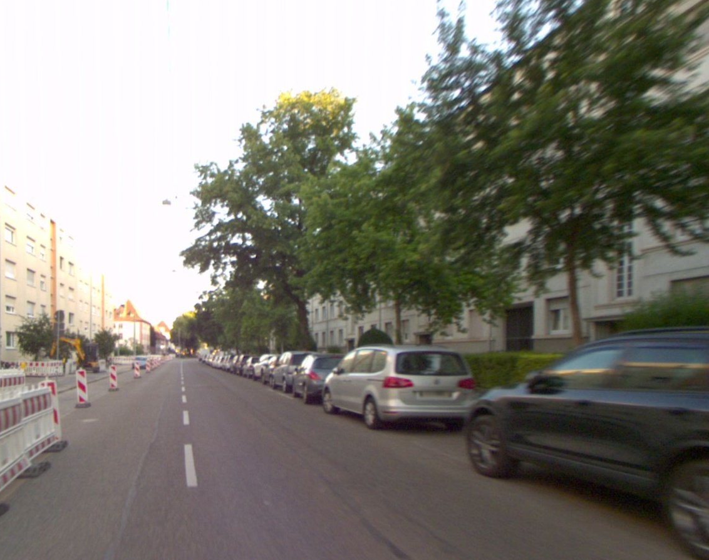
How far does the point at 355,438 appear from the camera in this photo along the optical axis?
11085mm

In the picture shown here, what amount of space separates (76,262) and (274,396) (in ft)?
156

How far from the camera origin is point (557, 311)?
3077 centimetres

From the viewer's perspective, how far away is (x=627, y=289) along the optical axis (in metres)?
26.8

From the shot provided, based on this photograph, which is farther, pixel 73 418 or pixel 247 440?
pixel 73 418

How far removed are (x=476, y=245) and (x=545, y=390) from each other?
9.33 m

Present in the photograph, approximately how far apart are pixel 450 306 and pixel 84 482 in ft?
61.4

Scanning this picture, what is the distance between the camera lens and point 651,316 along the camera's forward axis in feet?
60.8

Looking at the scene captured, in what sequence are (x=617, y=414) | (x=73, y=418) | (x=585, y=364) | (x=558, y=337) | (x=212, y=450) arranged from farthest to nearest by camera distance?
(x=558, y=337)
(x=73, y=418)
(x=212, y=450)
(x=585, y=364)
(x=617, y=414)

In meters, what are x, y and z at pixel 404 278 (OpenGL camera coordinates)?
(1.44, -0.02, -21.60)

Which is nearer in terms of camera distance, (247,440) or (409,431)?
(247,440)

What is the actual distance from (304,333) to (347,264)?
1905 centimetres

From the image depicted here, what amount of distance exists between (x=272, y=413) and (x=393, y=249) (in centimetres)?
956

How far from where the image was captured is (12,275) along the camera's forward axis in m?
39.3

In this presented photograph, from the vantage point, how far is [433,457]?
30.8ft

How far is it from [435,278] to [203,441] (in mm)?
15912

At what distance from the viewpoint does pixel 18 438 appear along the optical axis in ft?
20.8

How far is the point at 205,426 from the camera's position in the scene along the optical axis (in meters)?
11.9

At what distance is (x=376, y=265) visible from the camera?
2223 cm

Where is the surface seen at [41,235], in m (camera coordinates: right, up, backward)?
(-27.75, 4.56, -46.53)

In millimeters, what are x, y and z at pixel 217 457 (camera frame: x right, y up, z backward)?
(-2128, -2761, -8540)

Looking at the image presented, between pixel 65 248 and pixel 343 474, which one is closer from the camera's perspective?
pixel 343 474

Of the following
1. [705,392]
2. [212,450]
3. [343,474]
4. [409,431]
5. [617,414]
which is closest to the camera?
[705,392]
